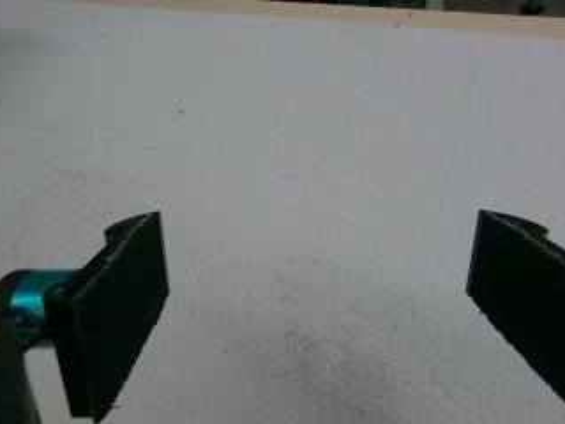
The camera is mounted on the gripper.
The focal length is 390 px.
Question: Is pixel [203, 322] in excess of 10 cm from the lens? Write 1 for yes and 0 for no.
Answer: 1

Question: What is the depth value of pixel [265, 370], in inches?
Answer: I'd say 6.6 in.

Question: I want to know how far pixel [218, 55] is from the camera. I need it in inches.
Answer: 13.6 in or so.

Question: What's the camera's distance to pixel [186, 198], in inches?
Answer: Around 9.4 in.

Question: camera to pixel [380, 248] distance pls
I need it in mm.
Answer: I'd estimate 198 mm.

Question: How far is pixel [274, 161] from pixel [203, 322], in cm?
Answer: It comes to 11.1 cm.

